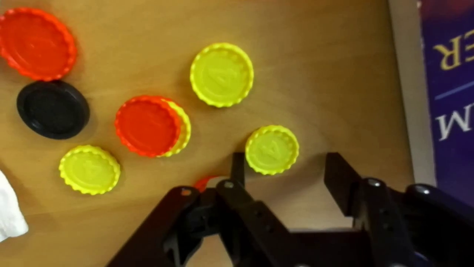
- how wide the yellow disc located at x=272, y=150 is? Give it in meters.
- around 0.032 m
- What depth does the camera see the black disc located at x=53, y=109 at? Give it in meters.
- around 0.137 m
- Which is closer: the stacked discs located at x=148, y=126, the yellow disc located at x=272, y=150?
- the stacked discs
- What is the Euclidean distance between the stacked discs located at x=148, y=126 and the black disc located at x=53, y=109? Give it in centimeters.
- around 4.8 cm
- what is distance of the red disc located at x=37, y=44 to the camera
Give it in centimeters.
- around 12.3 cm
